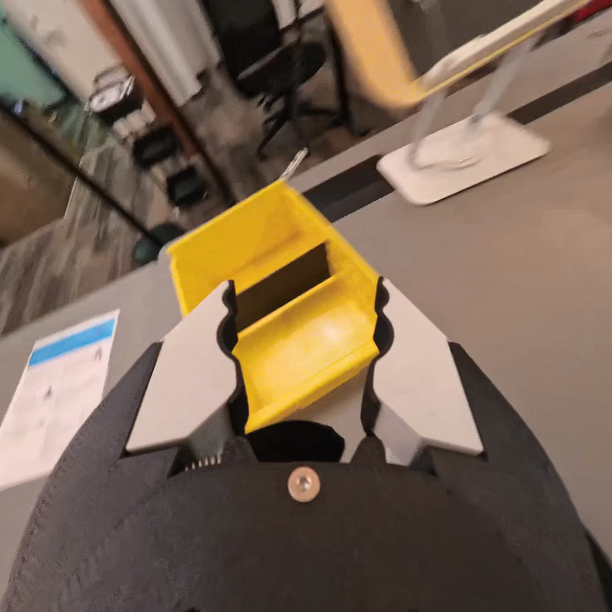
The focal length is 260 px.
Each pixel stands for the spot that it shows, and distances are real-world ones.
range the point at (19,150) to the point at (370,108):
315 cm.
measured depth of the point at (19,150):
237 cm.
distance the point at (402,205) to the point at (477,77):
211 cm.
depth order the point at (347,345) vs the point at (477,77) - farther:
The point at (477,77).
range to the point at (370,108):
191 cm.
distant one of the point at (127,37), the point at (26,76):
The point at (26,76).
